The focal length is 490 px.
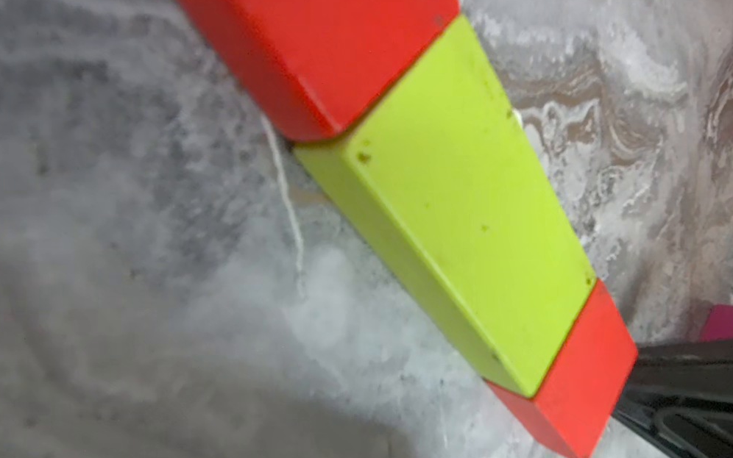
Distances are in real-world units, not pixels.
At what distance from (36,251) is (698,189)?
17.6 cm

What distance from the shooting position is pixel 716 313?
0.549 ft

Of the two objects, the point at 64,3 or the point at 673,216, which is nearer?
the point at 64,3

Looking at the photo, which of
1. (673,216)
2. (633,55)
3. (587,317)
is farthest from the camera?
(673,216)

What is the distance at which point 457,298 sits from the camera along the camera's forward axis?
7.7 cm

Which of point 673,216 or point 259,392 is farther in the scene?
point 673,216

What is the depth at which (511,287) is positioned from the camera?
0.083m

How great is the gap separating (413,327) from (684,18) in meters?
0.126

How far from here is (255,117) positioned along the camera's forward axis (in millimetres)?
73

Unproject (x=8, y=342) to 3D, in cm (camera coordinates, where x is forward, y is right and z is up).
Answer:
(6.2, -3.8, -1.2)

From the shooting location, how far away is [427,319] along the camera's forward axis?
0.306 ft

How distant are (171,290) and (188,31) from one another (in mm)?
31

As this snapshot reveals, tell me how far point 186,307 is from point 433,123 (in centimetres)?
4.0

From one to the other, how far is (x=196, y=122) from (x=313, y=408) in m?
0.044

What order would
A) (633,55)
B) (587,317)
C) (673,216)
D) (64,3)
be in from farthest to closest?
(673,216), (633,55), (587,317), (64,3)

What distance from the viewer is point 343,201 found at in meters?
0.076

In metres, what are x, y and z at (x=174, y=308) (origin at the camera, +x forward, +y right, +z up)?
(0.070, -0.024, -0.010)

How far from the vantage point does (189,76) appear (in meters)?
0.069

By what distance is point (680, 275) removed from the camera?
153 millimetres

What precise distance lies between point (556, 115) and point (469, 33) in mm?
46

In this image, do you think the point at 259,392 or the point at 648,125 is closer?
the point at 259,392

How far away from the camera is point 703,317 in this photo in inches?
6.58

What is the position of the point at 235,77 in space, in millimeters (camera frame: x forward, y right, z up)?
(70, -16, 18)
